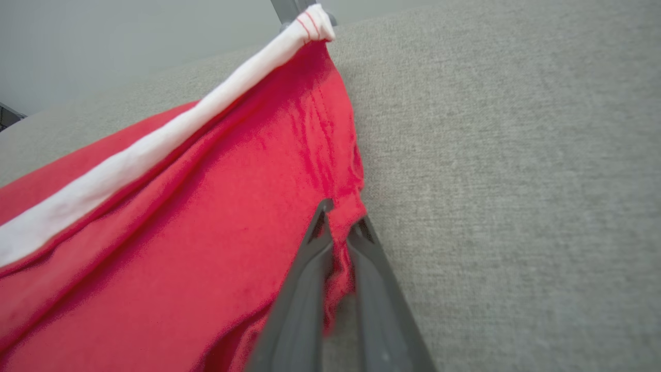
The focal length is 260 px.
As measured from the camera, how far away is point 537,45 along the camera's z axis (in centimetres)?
12.4

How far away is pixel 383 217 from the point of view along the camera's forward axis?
9.9cm

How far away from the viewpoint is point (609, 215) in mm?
79

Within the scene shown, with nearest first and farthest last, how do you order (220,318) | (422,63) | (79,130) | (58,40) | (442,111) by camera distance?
(220,318)
(442,111)
(422,63)
(79,130)
(58,40)

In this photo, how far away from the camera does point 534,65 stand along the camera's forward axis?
118mm

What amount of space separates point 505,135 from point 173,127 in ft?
0.487

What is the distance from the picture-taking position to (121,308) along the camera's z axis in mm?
102

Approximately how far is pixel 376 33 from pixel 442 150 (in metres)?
0.108

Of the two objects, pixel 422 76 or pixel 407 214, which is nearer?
pixel 407 214

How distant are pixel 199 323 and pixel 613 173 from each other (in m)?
0.156

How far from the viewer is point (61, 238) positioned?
0.399 feet

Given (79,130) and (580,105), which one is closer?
(580,105)

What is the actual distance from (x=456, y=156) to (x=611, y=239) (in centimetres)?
5.4

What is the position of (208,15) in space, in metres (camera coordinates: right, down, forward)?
(-0.228, -0.315, 0.465)

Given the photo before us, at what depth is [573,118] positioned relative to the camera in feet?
0.326

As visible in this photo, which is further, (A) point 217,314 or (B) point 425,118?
(B) point 425,118

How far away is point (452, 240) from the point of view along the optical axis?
0.290 ft

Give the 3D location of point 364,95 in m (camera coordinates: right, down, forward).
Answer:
(0.018, -0.048, 0.136)

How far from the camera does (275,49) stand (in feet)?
0.398

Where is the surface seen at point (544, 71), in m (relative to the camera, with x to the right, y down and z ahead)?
(0.098, -0.053, 0.115)

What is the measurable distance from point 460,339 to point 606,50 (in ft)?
0.479

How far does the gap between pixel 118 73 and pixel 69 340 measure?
72.5cm

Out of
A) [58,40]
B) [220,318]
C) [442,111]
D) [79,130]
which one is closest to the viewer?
[220,318]
